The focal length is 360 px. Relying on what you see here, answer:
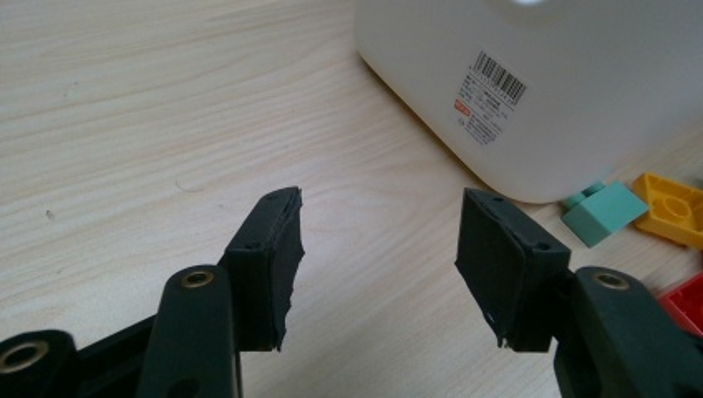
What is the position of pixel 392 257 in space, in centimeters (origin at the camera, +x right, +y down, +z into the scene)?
(1.8, 2.6, 15.8)

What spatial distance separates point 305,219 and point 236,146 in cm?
5.7

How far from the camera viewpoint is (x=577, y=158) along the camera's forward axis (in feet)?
0.473

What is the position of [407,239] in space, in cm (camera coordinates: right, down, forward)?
(2.5, 1.8, 16.5)

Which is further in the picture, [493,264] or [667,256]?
[667,256]

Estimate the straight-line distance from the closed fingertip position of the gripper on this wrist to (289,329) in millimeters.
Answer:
58

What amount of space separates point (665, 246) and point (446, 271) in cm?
11.7

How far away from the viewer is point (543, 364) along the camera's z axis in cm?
13.9

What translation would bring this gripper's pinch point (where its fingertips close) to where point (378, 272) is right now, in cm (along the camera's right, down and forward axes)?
(0.2, 2.4, 4.0)

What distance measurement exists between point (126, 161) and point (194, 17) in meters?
0.131

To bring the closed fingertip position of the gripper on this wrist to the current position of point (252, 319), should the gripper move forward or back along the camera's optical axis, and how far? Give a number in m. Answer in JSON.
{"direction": "back", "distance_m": 0.042}

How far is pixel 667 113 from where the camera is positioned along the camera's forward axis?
0.415ft

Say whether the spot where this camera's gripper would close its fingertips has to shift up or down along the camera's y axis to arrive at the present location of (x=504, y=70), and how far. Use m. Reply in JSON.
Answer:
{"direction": "up", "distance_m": 0.057}

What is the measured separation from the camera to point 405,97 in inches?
7.86

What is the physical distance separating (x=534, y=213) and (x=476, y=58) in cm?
8.4

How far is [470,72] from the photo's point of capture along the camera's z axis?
5.97 inches

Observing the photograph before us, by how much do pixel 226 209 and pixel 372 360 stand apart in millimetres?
90

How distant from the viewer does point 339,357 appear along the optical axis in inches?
5.22

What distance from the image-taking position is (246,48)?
0.233 m

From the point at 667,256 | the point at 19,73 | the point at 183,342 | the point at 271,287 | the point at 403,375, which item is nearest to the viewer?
the point at 183,342

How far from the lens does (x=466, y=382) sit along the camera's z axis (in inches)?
5.22

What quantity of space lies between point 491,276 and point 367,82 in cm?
16.9

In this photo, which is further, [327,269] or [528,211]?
[528,211]

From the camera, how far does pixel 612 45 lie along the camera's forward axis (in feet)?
0.357

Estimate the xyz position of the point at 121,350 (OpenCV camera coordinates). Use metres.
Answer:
(-0.039, 0.026, 0.061)

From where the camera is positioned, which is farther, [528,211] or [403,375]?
[528,211]

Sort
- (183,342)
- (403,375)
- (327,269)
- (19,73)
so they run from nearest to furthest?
(183,342)
(403,375)
(327,269)
(19,73)
